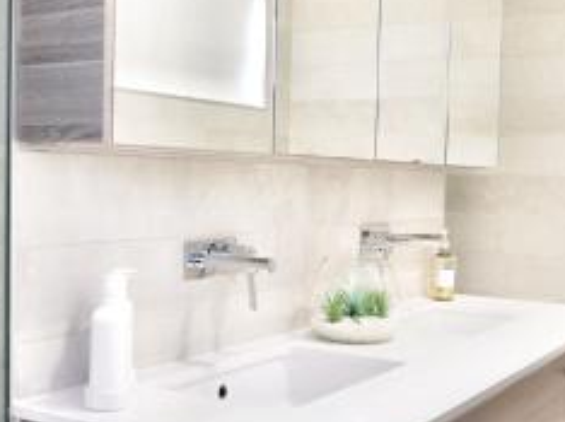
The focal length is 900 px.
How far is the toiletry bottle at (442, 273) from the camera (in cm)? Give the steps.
Edge pixels: (445, 238), (443, 300)
Actual span ≈ 20.7 cm
Span in pixels = √((445 − 443)² + (300 − 238)²) = 62 px
Depth = focal length × actual span ÷ span in pixels = 900 × 20.7 ÷ 62 = 300.5 cm
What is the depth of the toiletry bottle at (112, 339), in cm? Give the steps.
Edge pixels: (118, 268), (107, 411)
Actual span ≈ 23.5 cm
Span in pixels = √((118 − 107)² + (411 − 268)²) = 143 px
Depth = focal length × actual span ÷ span in pixels = 900 × 23.5 ÷ 143 = 147.9 cm
